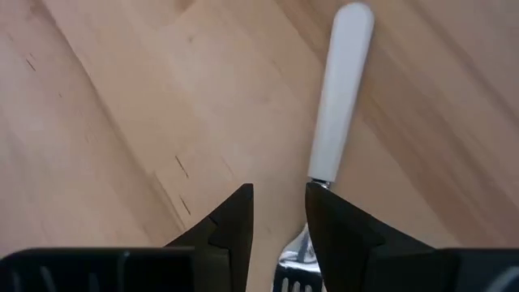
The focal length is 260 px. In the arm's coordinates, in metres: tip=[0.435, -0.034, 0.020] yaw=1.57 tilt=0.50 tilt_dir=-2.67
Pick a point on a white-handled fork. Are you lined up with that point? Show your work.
White-handled fork: at (336, 105)
Going straight down, the gripper lands at: (289, 187)
Error right in the picture: about 0.024 m
Error up in the picture: about 0.039 m
Picture right, in the arm's axes = (cos(yaw), sin(yaw)) = (cos(1.57), sin(1.57)) = (0.001, 1.000)
Picture up, in the arm's axes = (-sin(yaw), cos(yaw)) = (-1.000, 0.001)
Move = error right * picture right + error up * picture up = 0.024 * (0.001, 1.000) + 0.039 * (-1.000, 0.001) = (-0.039, 0.024) m
Goal = tip + move = (0.435, -0.034) + (-0.039, 0.024) = (0.396, -0.010) m
Length of the move = sqrt((-0.039)^2 + 0.024^2) = 0.046 m
Lined up (within 0.02 m)? 0.046 >= 0.02, so no
